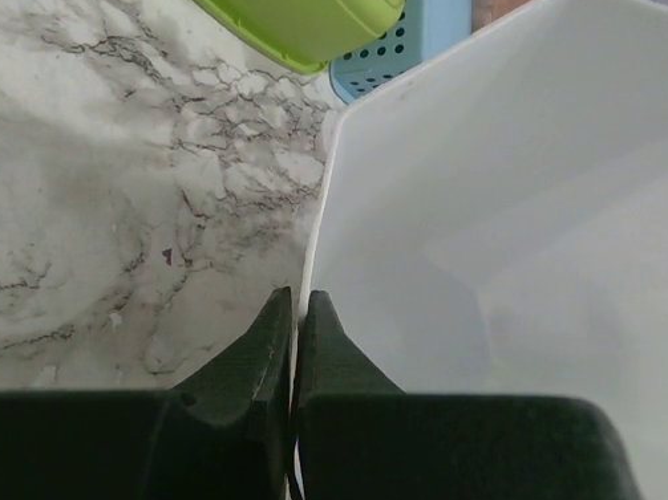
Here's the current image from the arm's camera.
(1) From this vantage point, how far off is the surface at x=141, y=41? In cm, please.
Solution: 25.9
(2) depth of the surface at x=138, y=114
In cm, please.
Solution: 25.8
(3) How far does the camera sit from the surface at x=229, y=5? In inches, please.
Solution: 12.2
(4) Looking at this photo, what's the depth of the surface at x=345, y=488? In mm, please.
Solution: 31
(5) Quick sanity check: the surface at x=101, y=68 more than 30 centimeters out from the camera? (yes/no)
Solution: no
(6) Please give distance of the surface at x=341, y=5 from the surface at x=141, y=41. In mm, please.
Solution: 130
